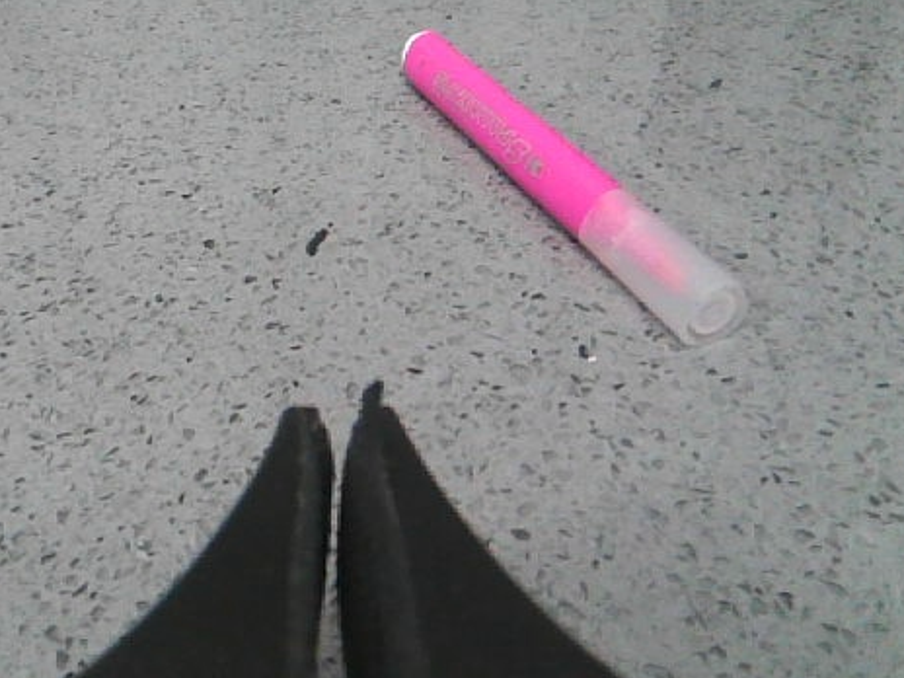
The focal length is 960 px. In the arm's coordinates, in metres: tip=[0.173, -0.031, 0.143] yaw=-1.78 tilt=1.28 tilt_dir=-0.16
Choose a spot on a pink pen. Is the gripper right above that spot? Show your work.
Pink pen: at (564, 182)
Going straight down, the gripper lands at: (373, 660)
Offset right in the image ≈ 0.047 m
Offset up in the image ≈ 0.104 m
Image right, in the arm's axes = (cos(yaw), sin(yaw)) = (cos(-1.78), sin(-1.78)) = (-0.208, -0.978)
Image up, in the arm's axes = (-sin(yaw), cos(yaw)) = (0.978, -0.208)
Move = offset right × image right + offset up × image up = 0.047 × (-0.208, -0.978) + 0.104 × (0.978, -0.208) = (0.092, -0.068) m
Goal = tip + move = (0.173, -0.031) + (0.092, -0.068) = (0.265, -0.099) m
Distance to move = √(0.092² + (-0.068)²) = 0.114 m
Lined up (within 0.02 m)? 0.114 ≥ 0.02, so no
